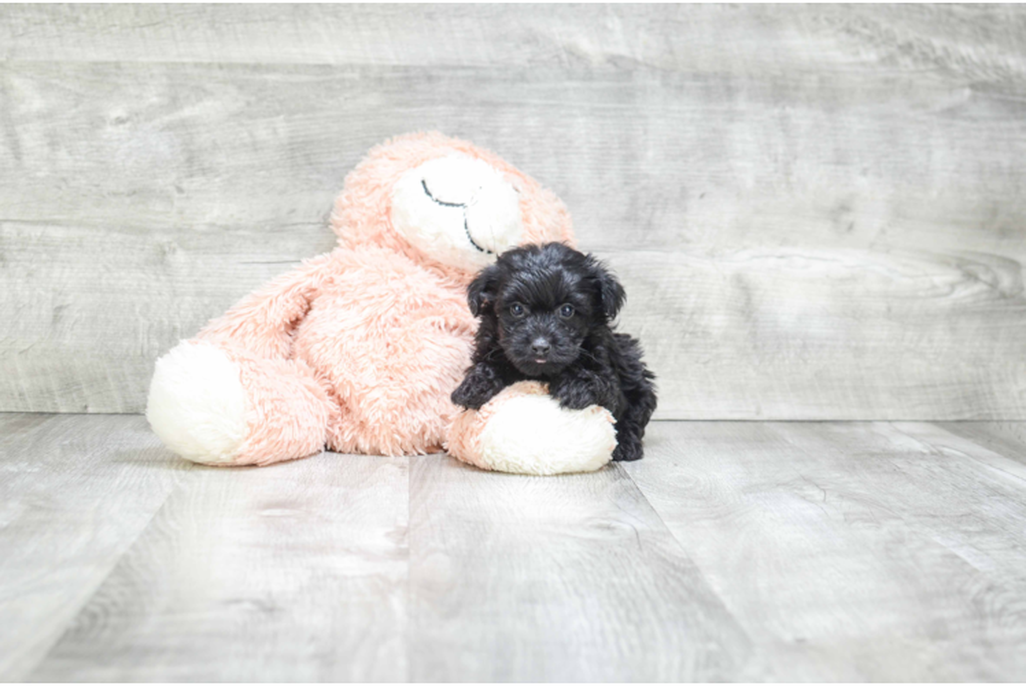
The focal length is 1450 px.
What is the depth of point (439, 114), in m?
1.346
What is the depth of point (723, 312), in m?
1.388
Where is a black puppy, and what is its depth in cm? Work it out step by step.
Position in the image: (557, 339)
Endpoints: (483, 270), (648, 421)
Apparent size = sqrt((648 - 483)^2 + (421 - 270)^2) = 224 px
True size: about 16.9 cm
Distance from the camera = focal length * true size / apparent size = 1450 * 16.9 / 224 = 109.4 cm
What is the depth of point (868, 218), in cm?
139.8
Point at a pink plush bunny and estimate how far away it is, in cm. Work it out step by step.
Position in the image: (377, 331)
Endpoints: (168, 442), (571, 232)
Apparent size = sqrt((571 - 168)^2 + (442 - 232)^2) = 454 px
True size: about 37.3 cm
Distance from the camera = focal length * true size / apparent size = 1450 * 37.3 / 454 = 119.1 cm
